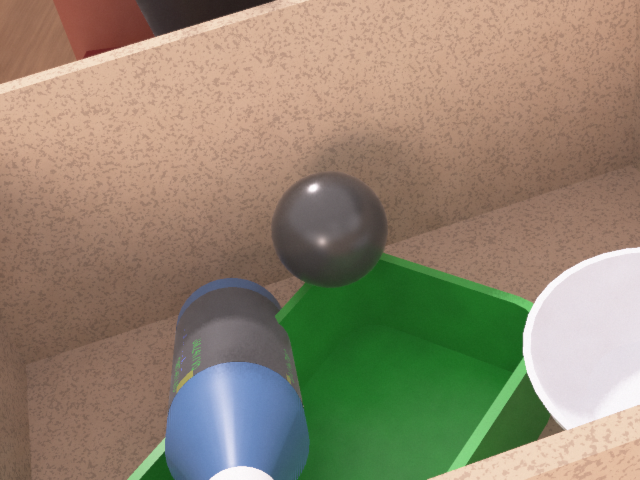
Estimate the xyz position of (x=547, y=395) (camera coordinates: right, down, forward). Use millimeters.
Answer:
(91, 62, 391)

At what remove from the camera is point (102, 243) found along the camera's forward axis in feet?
1.72

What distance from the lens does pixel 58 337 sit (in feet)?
1.82

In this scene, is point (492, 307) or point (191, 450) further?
point (492, 307)

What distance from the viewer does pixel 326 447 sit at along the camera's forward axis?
0.47 metres

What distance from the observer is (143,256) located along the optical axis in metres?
0.54

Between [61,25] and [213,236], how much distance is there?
111.7 centimetres

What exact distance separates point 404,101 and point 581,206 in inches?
5.22

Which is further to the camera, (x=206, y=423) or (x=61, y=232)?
(x=61, y=232)

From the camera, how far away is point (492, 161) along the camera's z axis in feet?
1.85

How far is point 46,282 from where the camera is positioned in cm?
53.1

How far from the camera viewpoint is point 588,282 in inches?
16.97

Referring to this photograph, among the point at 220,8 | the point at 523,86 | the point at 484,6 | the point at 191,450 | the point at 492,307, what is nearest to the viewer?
the point at 191,450

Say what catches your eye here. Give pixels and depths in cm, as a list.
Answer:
- ball (329, 229): 44.6 cm

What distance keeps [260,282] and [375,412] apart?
0.12 m

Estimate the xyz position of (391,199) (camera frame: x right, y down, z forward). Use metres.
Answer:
(0.041, -0.023, 0.561)

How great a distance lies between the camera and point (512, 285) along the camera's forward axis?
537 millimetres

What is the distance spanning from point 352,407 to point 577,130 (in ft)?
0.70
